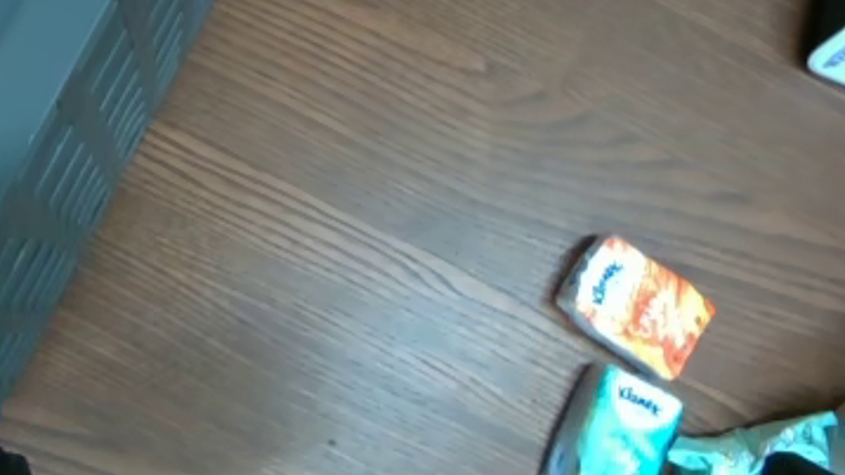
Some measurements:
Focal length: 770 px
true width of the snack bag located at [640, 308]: 2.1 in
